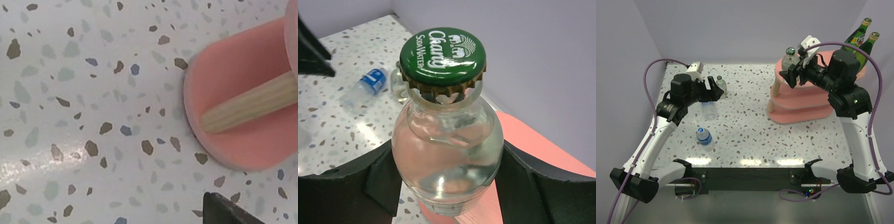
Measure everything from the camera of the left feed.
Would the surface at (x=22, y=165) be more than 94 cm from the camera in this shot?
no

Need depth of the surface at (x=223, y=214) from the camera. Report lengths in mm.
around 121 mm

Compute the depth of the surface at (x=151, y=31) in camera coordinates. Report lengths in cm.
around 54.2 cm

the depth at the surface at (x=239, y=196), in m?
around 0.532 m

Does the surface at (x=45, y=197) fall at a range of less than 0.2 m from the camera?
no

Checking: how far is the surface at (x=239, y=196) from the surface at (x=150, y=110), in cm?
around 16.2 cm

